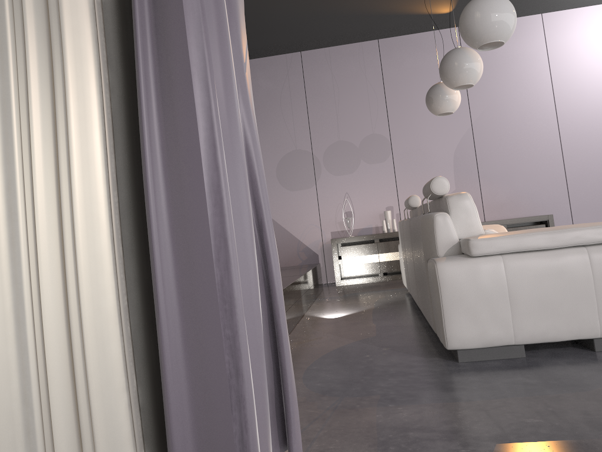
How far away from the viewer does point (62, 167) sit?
806 millimetres

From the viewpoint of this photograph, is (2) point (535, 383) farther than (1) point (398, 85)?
No

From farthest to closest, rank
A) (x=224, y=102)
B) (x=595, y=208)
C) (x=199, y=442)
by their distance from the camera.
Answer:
(x=595, y=208), (x=224, y=102), (x=199, y=442)

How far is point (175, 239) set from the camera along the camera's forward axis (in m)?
0.87

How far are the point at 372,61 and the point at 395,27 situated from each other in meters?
0.51

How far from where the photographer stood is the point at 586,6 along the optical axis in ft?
20.7

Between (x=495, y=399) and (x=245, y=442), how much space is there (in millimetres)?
1184

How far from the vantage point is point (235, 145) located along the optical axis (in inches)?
41.3

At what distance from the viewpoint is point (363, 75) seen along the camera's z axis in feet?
21.7

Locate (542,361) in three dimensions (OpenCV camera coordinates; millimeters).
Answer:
(999, 667, 2155)

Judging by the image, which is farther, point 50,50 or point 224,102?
point 224,102

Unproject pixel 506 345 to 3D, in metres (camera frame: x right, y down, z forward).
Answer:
(0.88, 0.62, 2.24)

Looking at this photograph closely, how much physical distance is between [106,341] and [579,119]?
21.8 feet

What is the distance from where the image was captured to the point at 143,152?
0.86 meters

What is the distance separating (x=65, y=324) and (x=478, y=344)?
6.28ft

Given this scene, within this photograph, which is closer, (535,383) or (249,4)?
(535,383)

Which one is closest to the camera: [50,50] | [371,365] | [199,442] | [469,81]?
[50,50]

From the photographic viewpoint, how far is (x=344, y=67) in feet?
21.9

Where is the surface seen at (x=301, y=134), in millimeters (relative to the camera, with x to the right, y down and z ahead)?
(11, -844, 6689)

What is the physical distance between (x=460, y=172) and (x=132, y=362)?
5.98 meters

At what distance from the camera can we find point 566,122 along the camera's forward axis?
6279 mm

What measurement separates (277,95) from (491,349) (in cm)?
505

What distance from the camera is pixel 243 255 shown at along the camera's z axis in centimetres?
102
